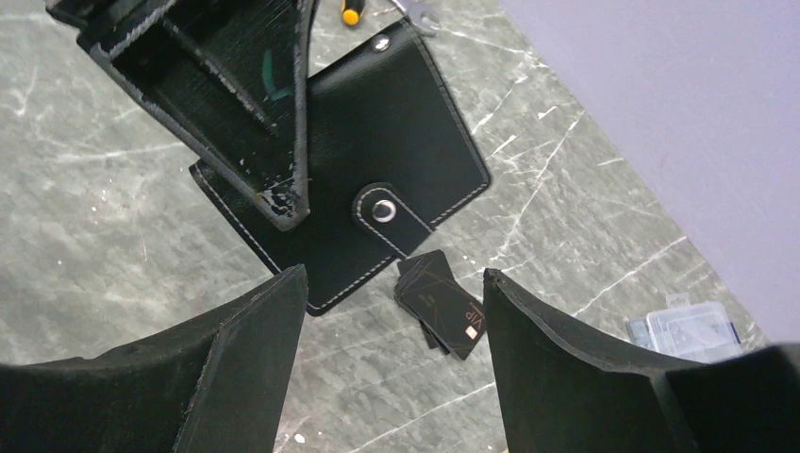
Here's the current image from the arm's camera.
fingers to the silver snap located at (384, 209) forward along the gripper's pointing direction (inches) = 1.4
